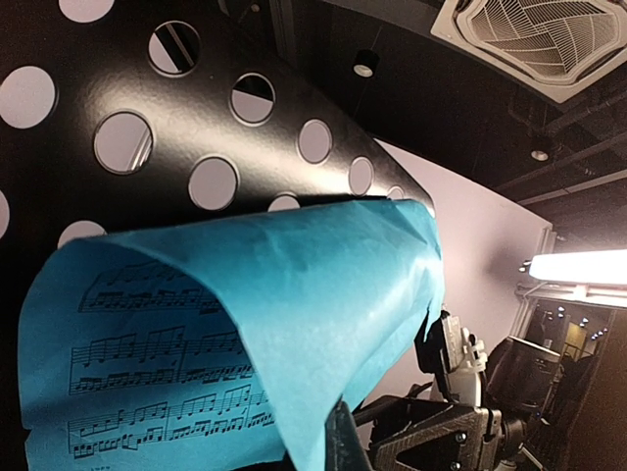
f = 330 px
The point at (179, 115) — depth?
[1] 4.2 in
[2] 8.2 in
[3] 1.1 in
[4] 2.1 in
1
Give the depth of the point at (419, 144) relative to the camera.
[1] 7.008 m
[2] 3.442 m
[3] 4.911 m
2
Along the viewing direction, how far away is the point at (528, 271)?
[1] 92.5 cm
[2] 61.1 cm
2
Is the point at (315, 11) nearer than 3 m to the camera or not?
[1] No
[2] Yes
2
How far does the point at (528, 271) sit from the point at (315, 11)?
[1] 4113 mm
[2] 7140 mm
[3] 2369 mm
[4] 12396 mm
3
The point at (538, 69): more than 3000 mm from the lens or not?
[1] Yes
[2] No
2
